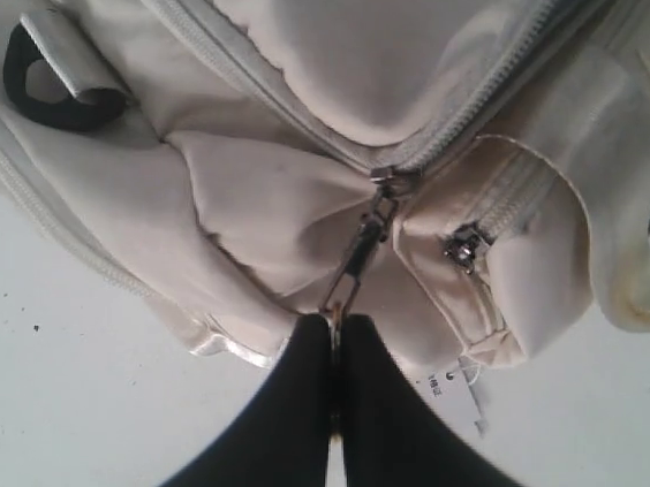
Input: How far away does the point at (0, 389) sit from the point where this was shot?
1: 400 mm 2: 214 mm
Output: 1
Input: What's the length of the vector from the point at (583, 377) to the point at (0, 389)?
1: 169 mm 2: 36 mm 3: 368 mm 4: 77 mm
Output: 3
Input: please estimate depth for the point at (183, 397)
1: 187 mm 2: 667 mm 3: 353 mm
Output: 3
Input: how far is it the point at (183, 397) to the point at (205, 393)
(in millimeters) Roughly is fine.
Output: 15 mm
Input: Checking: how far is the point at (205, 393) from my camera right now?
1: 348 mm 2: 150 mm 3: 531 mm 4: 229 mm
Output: 1
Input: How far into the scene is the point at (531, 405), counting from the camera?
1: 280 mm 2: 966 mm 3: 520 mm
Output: 1
